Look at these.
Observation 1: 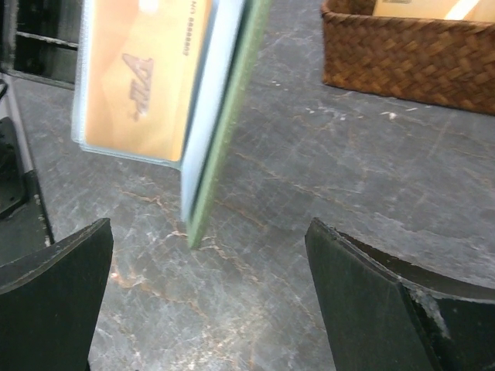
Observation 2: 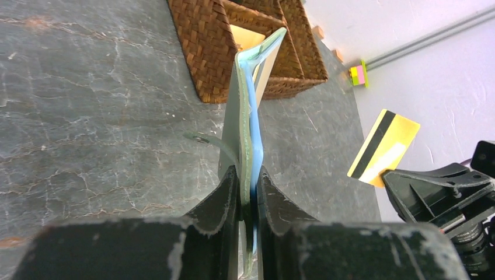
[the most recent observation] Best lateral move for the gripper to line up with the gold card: right.
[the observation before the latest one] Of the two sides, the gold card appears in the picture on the left.
